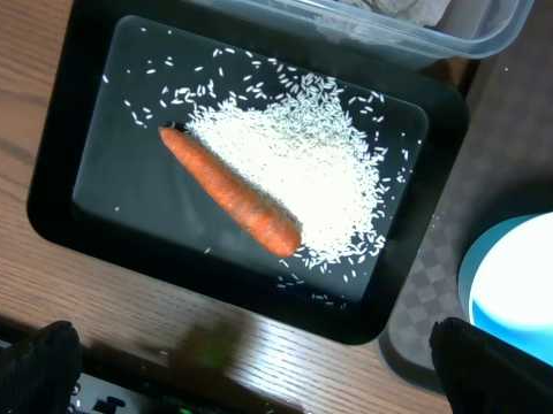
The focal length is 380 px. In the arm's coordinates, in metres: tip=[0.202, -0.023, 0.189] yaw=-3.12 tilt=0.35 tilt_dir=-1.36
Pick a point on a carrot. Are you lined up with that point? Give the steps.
Carrot: at (258, 216)
Where the gripper would land: (267, 227)
Offset right in the image ≈ -0.006 m
Offset up in the image ≈ 0.007 m
Image right, in the arm's axes = (cos(yaw), sin(yaw)) = (cos(-3.12), sin(-3.12)) = (-1.000, -0.022)
Image up, in the arm's axes = (-sin(yaw), cos(yaw)) = (0.022, -1.000)
Move = offset right * image right + offset up * image up = -0.006 * (-1.000, -0.022) + 0.007 * (0.022, -1.000) = (0.006, -0.007) m
Goal = tip + move = (0.202, -0.023) + (0.006, -0.007) = (0.208, -0.030) m
Distance to move = sqrt(0.006^2 + (-0.007)^2) = 0.009 m
Lined up (within 0.02 m)? 0.009 < 0.02, so yes
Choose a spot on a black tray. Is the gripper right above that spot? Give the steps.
Black tray: at (105, 168)
Where the gripper would land: (267, 227)
Offset right in the image ≈ -0.130 m
Offset up in the image ≈ 0.040 m
Image right, in the arm's axes = (cos(yaw), sin(yaw)) = (cos(-3.12), sin(-3.12)) = (-1.000, -0.022)
Image up, in the arm's axes = (-sin(yaw), cos(yaw)) = (0.022, -1.000)
Move = offset right * image right + offset up * image up = -0.130 * (-1.000, -0.022) + 0.040 * (0.022, -1.000) = (0.131, -0.037) m
Goal = tip + move = (0.202, -0.023) + (0.131, -0.037) = (0.333, -0.060) m
Distance to move = sqrt(0.131^2 + (-0.037)^2) = 0.136 m
Lined up (within 0.02 m)? 0.136 >= 0.02, so no
